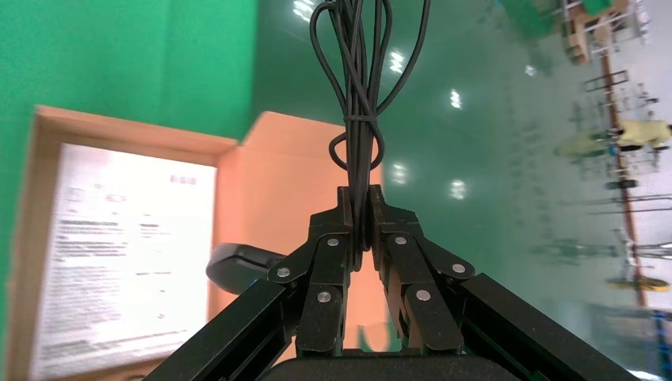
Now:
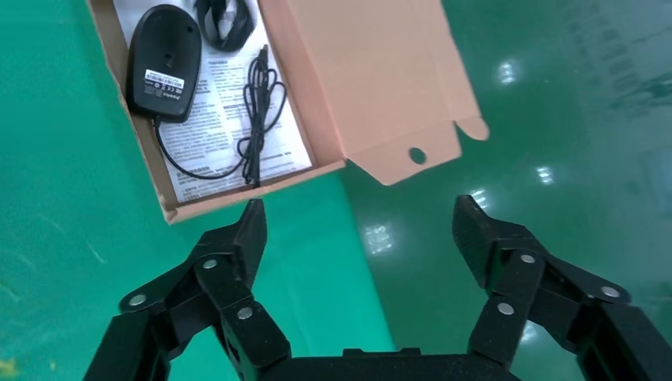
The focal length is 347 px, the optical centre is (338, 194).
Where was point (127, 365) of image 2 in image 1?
on the gripper
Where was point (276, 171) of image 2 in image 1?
[168, 348]
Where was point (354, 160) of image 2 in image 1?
hidden
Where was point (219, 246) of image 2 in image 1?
on the gripper
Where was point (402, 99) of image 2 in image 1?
hidden
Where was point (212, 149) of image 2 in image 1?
[103, 321]
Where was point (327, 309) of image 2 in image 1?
out of view
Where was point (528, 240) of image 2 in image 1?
on the gripper
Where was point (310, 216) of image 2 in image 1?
out of view
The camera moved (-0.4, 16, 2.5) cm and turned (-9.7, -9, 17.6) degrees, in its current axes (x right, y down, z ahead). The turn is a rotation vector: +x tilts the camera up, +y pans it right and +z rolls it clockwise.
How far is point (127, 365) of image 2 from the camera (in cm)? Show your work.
In image 1: it moves with the camera, so can't triangulate
Depth by eye: about 7.4 cm
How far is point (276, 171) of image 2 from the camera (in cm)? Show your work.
In image 1: (168, 348)
Lens distortion: small
Corrected for the turn = (168, 348) rotated by (9.7, 9, -17.6) degrees = (278, 308)
Shift in y = 308 - 171 = 137 px
Pixels from centre = 308 - 194 = 114 px
Depth = (focal length * move down - pixels from centre * move ahead) / shift = (347 * 16 - 114 * 2.5) / 137 = (5552 - 285) / 137 = 5267 / 137 = 38.4 cm
